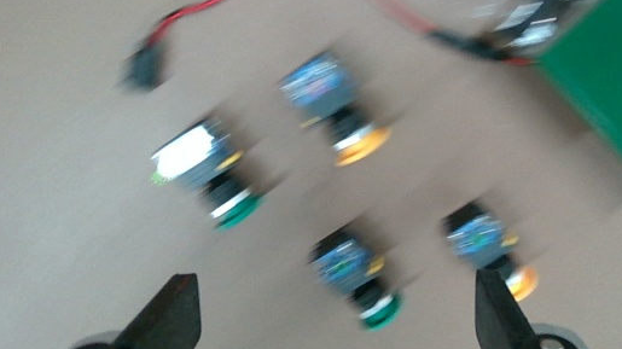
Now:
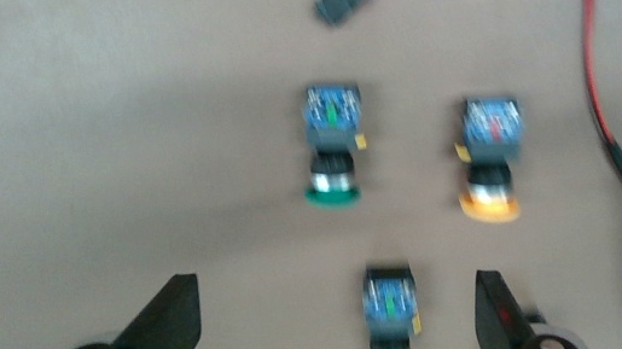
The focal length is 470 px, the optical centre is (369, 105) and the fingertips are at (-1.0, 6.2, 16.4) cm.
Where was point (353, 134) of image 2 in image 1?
[218, 158]
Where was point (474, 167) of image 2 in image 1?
[332, 123]
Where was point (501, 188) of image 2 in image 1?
[368, 124]
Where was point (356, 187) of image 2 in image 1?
[261, 193]
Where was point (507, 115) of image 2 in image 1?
[324, 68]
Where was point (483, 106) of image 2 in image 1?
[295, 76]
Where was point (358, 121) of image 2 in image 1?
[223, 144]
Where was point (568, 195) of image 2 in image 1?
[430, 92]
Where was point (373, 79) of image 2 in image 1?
[214, 103]
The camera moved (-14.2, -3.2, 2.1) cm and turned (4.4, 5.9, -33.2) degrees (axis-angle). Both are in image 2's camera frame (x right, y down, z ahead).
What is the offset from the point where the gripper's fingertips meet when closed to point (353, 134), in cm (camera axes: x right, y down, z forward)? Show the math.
In image 1: (218, 158)
Lens distortion: small
Corrected for the turn = (218, 158) rotated by (-4.4, -5.9, 33.2) degrees = (149, 86)
Shift in x = 149 − 353 = -204 px
Pixels from centre = 149 − 369 = -220 px
Depth = (focal length × move right − pixels from centre × move ahead) / shift = (470 × (-14.2) − (-220) × 2.1) / (-204) = (-6674 − (-462)) / (-204) = -6212 / (-204) = 30.5 cm
Right of the camera = (x − centre x) × depth / focal length = (353 − 369) × 30.5 / 470 = -1.0 cm
Down from the camera = (y − centre y) × depth / focal length = (134 − 105) × 30.5 / 470 = 1.9 cm
From the fingertips = (right, down, depth) − fingertips = (-1.0, 1.9, 30.5) − (-1.0, 6.2, 16.4) = (0.0, -4.3, 14.1) cm
Between the fingers? no
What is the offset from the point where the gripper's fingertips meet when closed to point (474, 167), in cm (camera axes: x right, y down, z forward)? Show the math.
In image 1: (332, 123)
Lens distortion: small
Corrected for the turn = (332, 123) rotated by (-4.4, -5.9, 33.2) degrees = (271, 120)
Shift in x = 271 − 474 = -203 px
Pixels from centre = 271 − 369 = -98 px
Depth = (focal length × move right − pixels from centre × move ahead) / shift = (470 × (-14.2) − (-98) × 2.1) / (-203) = (-6674 − (-205.8)) / (-203) = -6468.2 / (-203) = 31.9 cm
Right of the camera = (x − centre x) × depth / focal length = (474 − 369) × 31.9 / 470 = 7.1 cm
Down from the camera = (y − centre y) × depth / focal length = (167 − 105) × 31.9 / 470 = 4.2 cm
From the fingertips = (right, down, depth) − fingertips = (7.1, 4.2, 31.9) − (-1.0, 6.2, 16.4) = (8.1, -2.0, 15.5) cm
Between the fingers? no
